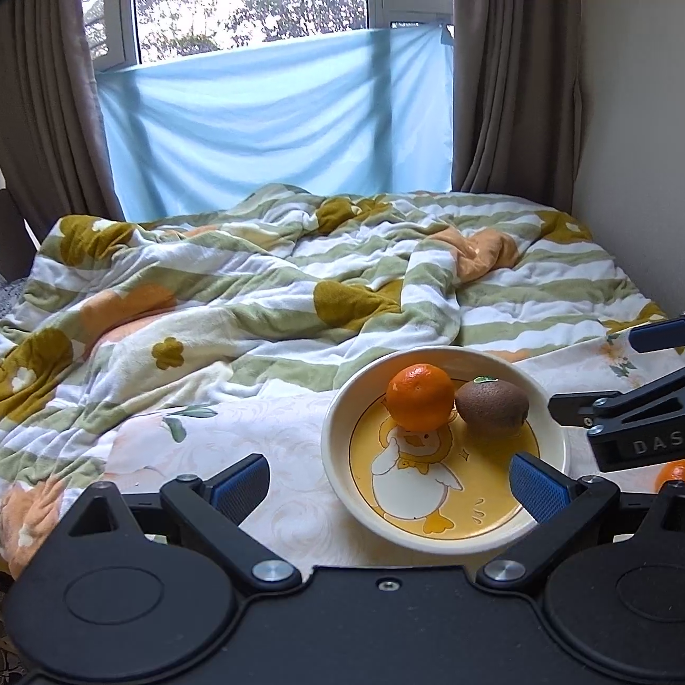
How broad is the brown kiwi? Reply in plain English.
That'd be about 6.1 cm.
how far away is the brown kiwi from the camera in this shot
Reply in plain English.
Around 30.2 cm.
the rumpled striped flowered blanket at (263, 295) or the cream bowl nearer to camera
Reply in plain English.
I'd say the cream bowl.
